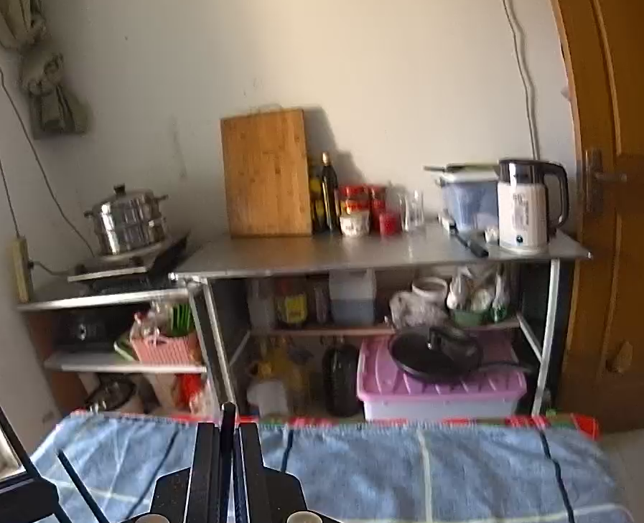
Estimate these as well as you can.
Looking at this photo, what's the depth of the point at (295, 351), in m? The camera is 1.640 m from the point at (295, 351).
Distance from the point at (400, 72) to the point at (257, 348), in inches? That's roughly 44.2 in.
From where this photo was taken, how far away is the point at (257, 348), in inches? Close to 63.1 in.
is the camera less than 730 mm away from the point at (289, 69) nope
